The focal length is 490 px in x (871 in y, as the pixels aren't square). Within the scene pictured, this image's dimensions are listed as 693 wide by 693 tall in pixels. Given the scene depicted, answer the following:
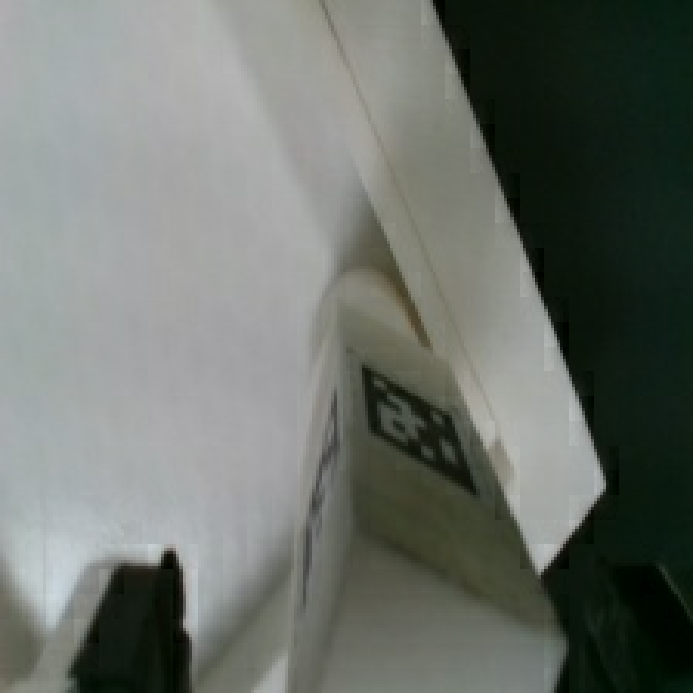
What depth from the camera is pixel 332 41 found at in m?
0.11

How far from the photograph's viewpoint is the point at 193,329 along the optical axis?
0.484 ft

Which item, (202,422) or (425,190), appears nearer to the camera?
(425,190)

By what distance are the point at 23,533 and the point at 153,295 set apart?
6.2 cm

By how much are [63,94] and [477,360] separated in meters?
0.12

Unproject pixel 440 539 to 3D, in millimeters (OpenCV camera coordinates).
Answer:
(13, 16, 70)

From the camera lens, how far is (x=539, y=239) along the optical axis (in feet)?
0.50

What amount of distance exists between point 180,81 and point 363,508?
0.332 ft

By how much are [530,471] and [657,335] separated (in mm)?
61

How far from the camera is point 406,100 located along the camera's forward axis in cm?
11.6

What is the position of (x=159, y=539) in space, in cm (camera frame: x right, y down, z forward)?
(-6.2, 3.6, 15.7)

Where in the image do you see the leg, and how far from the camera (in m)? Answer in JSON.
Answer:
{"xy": [419, 434], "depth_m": 0.091}

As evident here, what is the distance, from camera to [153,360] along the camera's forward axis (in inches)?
5.83

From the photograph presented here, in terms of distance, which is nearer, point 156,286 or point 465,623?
point 465,623

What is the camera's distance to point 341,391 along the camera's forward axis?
0.09m

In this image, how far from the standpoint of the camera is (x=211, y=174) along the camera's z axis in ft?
0.46

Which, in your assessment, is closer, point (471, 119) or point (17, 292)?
point (471, 119)

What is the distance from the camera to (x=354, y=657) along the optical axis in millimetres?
66
